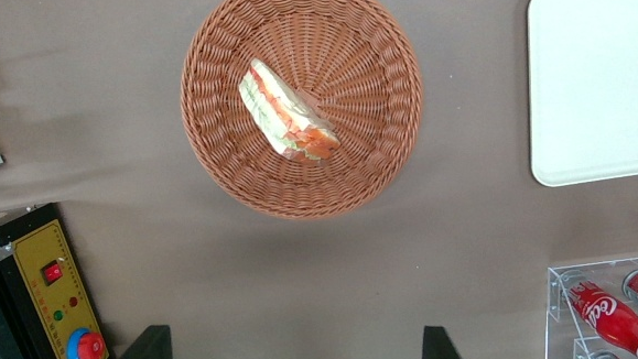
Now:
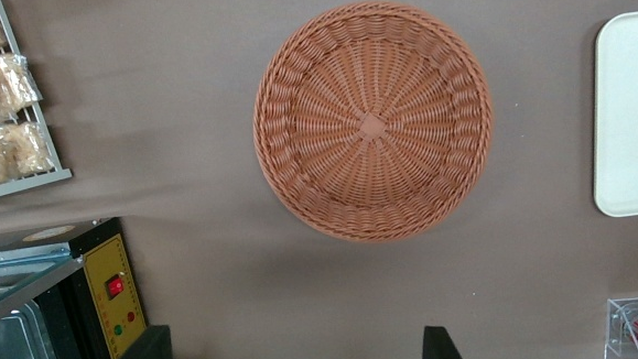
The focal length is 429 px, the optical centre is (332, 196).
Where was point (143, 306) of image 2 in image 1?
[89, 291]
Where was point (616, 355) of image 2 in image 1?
[555, 321]
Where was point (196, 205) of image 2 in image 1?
[134, 188]
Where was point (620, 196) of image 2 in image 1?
[557, 166]
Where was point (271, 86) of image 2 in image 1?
[196, 64]
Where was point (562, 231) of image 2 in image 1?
[501, 203]
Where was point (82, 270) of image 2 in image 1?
[11, 257]
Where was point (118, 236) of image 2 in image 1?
[55, 222]
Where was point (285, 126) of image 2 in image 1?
[217, 104]
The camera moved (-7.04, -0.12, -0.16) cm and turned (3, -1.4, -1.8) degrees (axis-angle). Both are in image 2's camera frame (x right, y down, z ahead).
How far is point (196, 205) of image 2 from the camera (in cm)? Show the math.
Match in image 1: (134, 188)
Lens distortion: small
Corrected for the turn = (134, 188) rotated by (-3, 1.4, 1.8) degrees = (147, 204)
Parallax in x = 147 − 196 = -49 px
Pixels from centre = 147 − 332 = -185 px
Depth = (focal length × move right − pixels from centre × move ahead) / parallax = (429 × (-7.04) − (-185) × (-0.16)) / (-49) = (-3020.16 − 29.6) / (-49) = -3049.76 / (-49) = 62.2 cm
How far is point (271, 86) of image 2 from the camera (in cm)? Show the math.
Match in image 1: (196, 64)
Lens distortion: small
Corrected for the turn = (196, 64) rotated by (-3, 1.4, 1.8) degrees = (213, 85)
Parallax in x = 213 − 271 = -58 px
Pixels from centre = 213 − 332 = -119 px
Depth = (focal length × move right − pixels from centre × move ahead) / parallax = (429 × (-7.04) − (-119) × (-0.16)) / (-58) = (-3020.16 − 19.04) / (-58) = -3039.2 / (-58) = 52.4 cm
